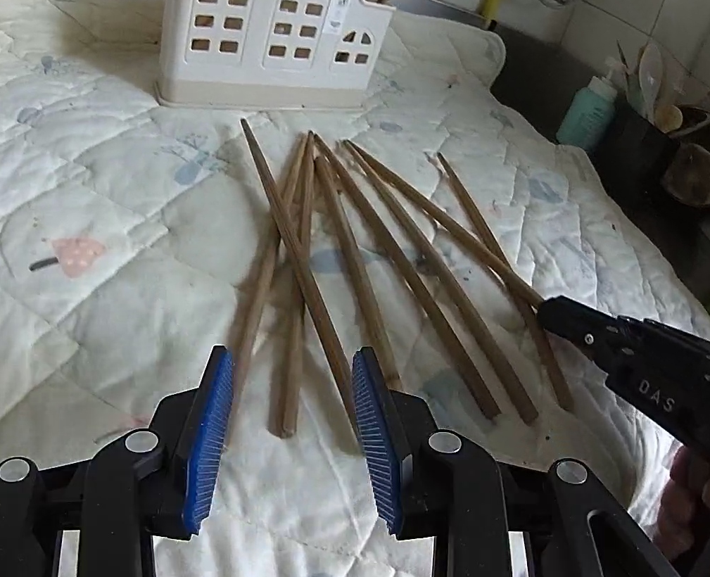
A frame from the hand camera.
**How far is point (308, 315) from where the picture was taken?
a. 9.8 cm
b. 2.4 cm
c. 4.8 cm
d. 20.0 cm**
d

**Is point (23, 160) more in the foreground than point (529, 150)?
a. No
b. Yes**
b

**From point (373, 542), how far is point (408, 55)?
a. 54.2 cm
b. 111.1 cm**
a

